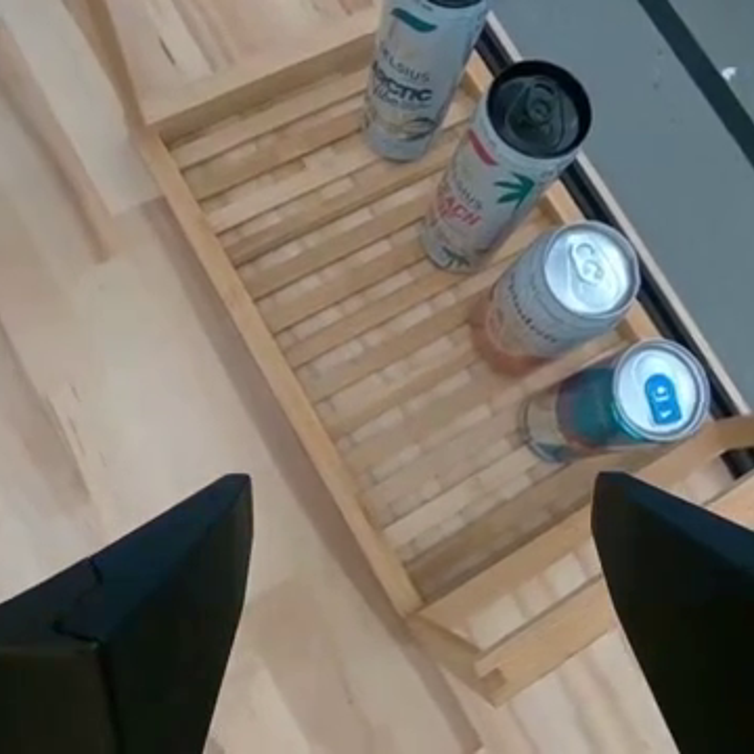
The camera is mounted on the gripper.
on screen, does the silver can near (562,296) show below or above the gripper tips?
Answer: above
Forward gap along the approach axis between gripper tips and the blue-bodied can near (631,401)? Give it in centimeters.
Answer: 21.8
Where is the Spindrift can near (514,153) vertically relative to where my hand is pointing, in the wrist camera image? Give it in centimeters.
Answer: up: 4.3
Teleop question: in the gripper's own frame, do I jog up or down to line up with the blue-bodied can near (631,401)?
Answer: down
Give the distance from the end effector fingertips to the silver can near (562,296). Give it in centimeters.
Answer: 27.1
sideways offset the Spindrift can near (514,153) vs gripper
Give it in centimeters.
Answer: right: 6.1
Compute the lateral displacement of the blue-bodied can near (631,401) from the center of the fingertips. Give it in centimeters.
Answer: right: 12.0
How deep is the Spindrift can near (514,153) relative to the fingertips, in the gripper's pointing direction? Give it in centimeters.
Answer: 25.8
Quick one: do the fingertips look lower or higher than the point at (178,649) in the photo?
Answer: higher
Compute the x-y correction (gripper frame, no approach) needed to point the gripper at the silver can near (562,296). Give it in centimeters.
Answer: right: 9.1, down: 2.8
